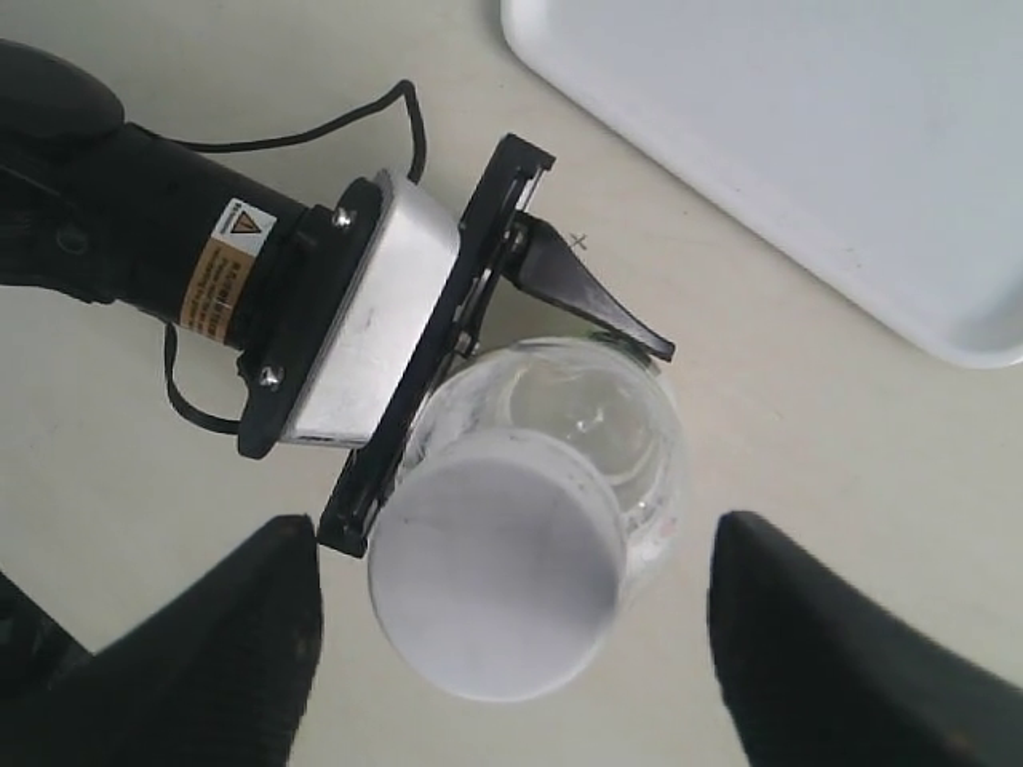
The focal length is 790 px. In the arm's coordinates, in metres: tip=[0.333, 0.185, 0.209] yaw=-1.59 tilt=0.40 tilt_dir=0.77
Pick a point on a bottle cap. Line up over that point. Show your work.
Bottle cap: at (494, 584)
Spot straight below the gripper: (519, 574)
Offset right in the image ≈ -0.003 m
Offset up in the image ≈ 0.000 m
Image right, in the arm's axes = (cos(yaw), sin(yaw)) = (cos(-1.59), sin(-1.59)) = (-0.019, -1.000)
Image up, in the arm's axes = (-sin(yaw), cos(yaw)) = (1.000, -0.019)
Move = offset right · image right + offset up · image up = -0.003 · (-0.019, -1.000) + 0.000 · (1.000, -0.019) = (0.000, 0.003) m
Goal = tip + move = (0.333, 0.185) + (0.000, 0.003) = (0.333, 0.188) m
Length of the move = √(0.000² + 0.003²) = 0.003 m
Already lined up (within 0.02 m)? 0.003 < 0.02, so yes
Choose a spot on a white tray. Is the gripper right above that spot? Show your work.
White tray: at (833, 160)
Spot straight below the gripper: (519, 574)
Offset right in the image ≈ 0.065 m
Offset up in the image ≈ 0.099 m
Image right, in the arm's axes = (cos(yaw), sin(yaw)) = (cos(-1.59), sin(-1.59)) = (-0.019, -1.000)
Image up, in the arm's axes = (-sin(yaw), cos(yaw)) = (1.000, -0.019)
Move = offset right · image right + offset up · image up = 0.065 · (-0.019, -1.000) + 0.099 · (1.000, -0.019) = (0.098, -0.067) m
Goal = tip + move = (0.333, 0.185) + (0.098, -0.067) = (0.431, 0.118) m
Length of the move = √(0.098² + (-0.067)²) = 0.119 m
Lined up (within 0.02 m)? 0.119 ≥ 0.02, so no
